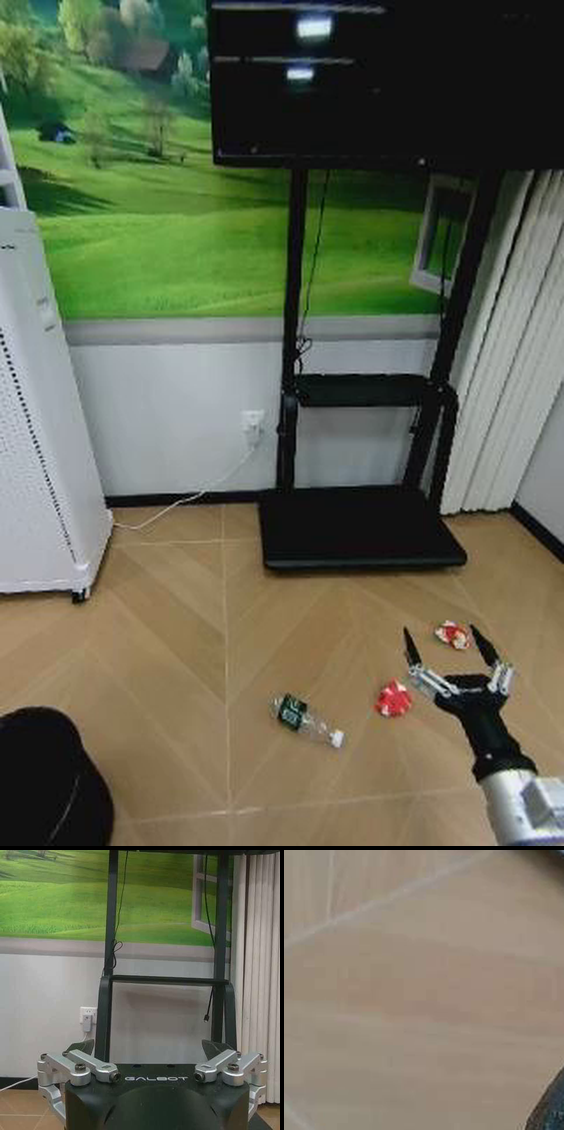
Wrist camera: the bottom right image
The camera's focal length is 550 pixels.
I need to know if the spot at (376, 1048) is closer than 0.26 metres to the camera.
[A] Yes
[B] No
B
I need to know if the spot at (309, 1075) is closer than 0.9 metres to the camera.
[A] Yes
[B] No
A
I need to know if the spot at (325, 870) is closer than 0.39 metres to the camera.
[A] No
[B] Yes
A
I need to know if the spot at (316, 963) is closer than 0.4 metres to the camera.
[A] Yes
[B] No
B
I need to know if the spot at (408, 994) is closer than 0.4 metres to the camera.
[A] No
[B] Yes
A
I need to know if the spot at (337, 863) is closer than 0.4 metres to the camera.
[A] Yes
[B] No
B
